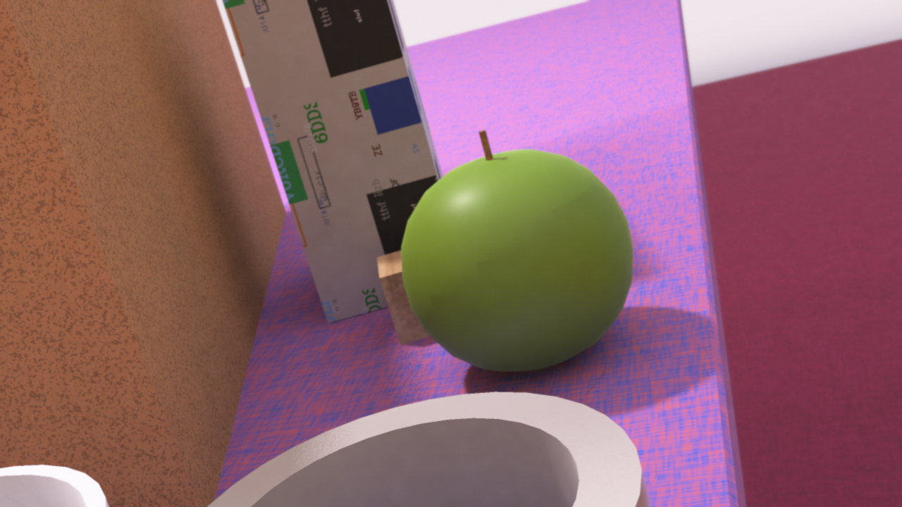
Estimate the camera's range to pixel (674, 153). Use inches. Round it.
24

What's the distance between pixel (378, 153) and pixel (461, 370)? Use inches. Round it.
4

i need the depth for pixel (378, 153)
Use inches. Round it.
18

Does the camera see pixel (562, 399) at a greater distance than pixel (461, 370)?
No

